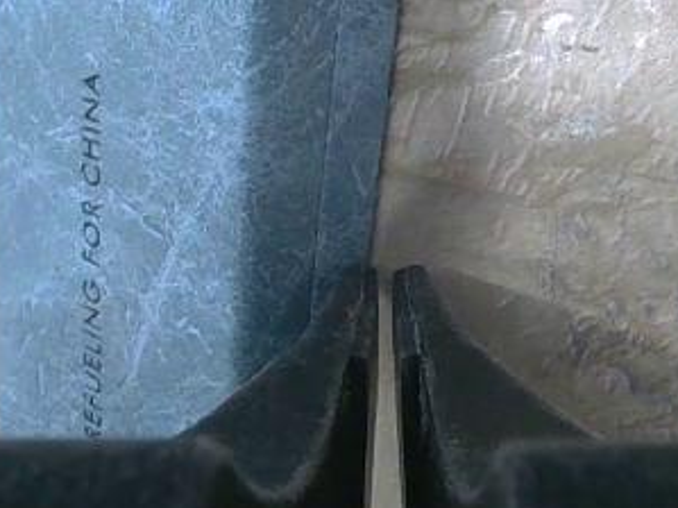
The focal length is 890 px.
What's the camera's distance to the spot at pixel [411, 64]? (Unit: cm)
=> 14.3 cm.
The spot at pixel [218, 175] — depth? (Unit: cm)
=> 12.7 cm.
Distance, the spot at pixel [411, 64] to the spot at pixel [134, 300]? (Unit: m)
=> 0.059 m.
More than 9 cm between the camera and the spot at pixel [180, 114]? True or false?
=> True.
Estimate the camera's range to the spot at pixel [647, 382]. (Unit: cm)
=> 13.1 cm.
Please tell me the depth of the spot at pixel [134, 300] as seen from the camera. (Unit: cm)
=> 14.7 cm.
